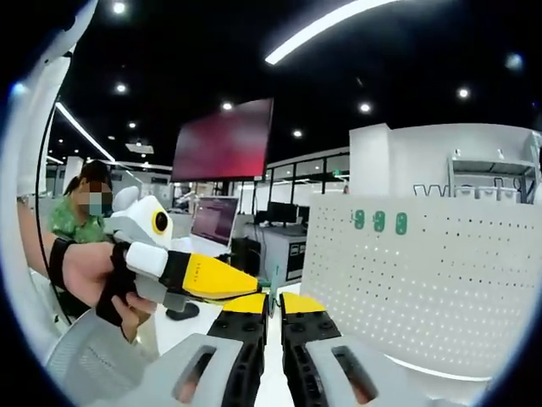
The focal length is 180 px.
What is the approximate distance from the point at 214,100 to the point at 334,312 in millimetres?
3311

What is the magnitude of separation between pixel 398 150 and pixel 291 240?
7.242 ft

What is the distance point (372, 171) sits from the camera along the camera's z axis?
2.37m

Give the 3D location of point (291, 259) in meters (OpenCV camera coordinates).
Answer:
(0.237, 0.668, 2.331)

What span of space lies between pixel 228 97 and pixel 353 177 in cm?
247.4

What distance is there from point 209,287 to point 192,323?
0.41 meters

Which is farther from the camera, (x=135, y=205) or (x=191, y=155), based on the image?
(x=191, y=155)

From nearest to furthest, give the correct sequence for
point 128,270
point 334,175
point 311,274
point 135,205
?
point 128,270 < point 135,205 < point 311,274 < point 334,175

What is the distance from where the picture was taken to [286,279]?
2.30 m

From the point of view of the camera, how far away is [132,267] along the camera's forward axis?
0.299ft

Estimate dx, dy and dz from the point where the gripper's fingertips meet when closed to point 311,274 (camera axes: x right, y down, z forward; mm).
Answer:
(96, 130, 359)

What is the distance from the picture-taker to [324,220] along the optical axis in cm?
46.4

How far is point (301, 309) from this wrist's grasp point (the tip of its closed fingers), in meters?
0.04

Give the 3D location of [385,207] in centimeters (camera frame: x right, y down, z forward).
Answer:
(23.5, -0.6, 32.5)

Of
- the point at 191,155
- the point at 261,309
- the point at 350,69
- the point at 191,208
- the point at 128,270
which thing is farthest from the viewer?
the point at 191,208

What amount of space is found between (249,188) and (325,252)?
5866 millimetres

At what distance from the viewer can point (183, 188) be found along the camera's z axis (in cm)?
460.1

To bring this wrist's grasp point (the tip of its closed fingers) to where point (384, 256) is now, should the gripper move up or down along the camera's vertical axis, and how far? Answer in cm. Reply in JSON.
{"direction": "down", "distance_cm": 4.3}

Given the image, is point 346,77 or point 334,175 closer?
point 346,77

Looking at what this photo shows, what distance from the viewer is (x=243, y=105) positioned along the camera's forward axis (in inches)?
26.77

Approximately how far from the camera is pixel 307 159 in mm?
4491

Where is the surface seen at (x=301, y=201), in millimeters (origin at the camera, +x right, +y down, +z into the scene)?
(697, -223, 4599)

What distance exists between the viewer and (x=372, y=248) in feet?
1.13

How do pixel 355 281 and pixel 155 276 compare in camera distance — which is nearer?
pixel 155 276

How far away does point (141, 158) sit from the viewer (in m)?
4.36

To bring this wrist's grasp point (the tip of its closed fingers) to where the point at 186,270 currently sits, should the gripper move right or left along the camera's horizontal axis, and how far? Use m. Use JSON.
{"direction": "left", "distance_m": 0.068}

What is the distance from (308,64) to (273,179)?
397.1 cm
